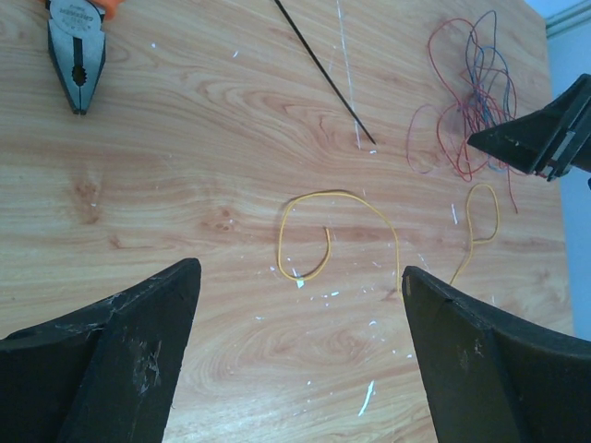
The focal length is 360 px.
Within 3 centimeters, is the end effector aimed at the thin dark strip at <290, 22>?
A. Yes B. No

A

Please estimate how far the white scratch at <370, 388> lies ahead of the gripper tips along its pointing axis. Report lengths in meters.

0.021 meters.

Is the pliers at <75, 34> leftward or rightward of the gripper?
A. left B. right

A

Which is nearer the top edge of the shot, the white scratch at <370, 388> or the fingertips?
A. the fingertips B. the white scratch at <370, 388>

A

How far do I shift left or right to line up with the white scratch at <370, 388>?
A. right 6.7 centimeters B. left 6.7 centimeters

A

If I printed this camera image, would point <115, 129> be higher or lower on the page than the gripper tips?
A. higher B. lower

A

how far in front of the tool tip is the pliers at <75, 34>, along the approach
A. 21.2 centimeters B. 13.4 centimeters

B

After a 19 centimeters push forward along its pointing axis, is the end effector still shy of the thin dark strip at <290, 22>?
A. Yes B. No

A

